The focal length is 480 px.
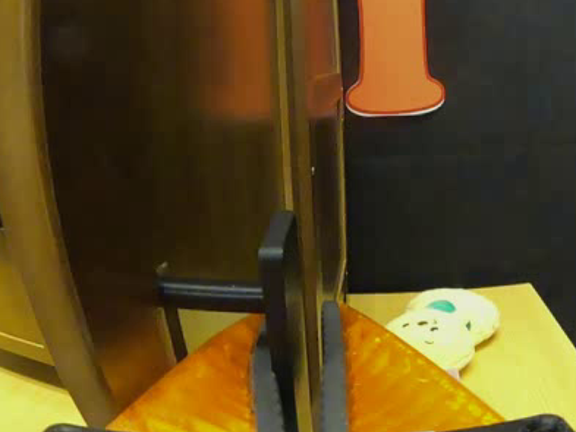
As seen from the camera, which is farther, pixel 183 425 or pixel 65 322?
pixel 65 322

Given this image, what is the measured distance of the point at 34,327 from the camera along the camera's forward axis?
537 millimetres

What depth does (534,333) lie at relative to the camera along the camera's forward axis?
0.70 meters

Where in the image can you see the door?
(147, 53)

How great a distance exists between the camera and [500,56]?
2.371 feet

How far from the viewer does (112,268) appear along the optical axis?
13.0cm

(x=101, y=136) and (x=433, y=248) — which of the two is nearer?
(x=101, y=136)

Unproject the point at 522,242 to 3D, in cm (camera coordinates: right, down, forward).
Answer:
(45.4, 8.0, 84.6)

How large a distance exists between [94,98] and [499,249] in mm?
889

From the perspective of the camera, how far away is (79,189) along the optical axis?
115 mm

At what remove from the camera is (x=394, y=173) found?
84.8 centimetres

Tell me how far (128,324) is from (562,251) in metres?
0.91

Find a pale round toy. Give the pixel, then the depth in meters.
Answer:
(440, 324), 0.638 meters

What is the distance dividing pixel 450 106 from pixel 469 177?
157 mm

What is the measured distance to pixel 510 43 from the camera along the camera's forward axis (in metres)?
0.71

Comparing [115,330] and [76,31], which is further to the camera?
[115,330]

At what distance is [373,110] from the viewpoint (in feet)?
2.64

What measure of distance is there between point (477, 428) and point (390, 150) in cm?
79.2

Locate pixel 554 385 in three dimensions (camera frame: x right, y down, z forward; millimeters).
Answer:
(365, 300, 555)
